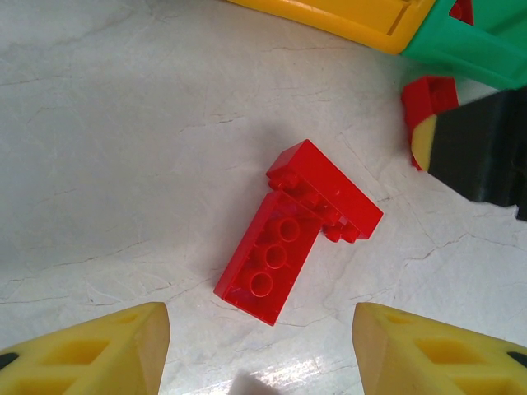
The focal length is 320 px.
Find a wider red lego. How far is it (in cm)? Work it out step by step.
Pixel: (260, 275)
Edge pixels: (242, 310), (300, 204)
Apparent size = sqrt((300 - 242)^2 + (310 - 204)^2) = 121 px
Physical size ≈ 6.2 cm
Depth = focal length * physical size / apparent size = 320 * 6.2 / 121 = 16.4 cm
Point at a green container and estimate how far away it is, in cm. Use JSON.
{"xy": [486, 53], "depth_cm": 22.1}
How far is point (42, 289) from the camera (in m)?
0.148
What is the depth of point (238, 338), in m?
0.179
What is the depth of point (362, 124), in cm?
22.6
